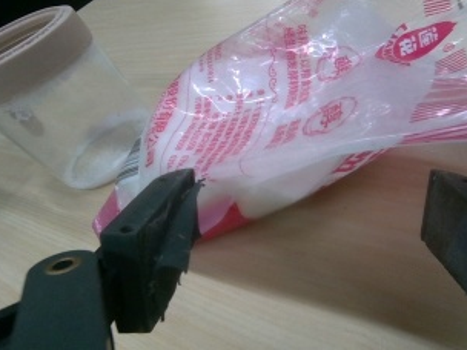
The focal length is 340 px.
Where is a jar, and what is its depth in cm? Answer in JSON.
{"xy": [46, 89], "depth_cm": 17.8}
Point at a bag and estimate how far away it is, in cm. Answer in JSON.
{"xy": [323, 112], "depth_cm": 11.9}
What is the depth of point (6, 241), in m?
0.220
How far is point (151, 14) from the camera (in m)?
0.439
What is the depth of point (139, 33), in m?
0.409
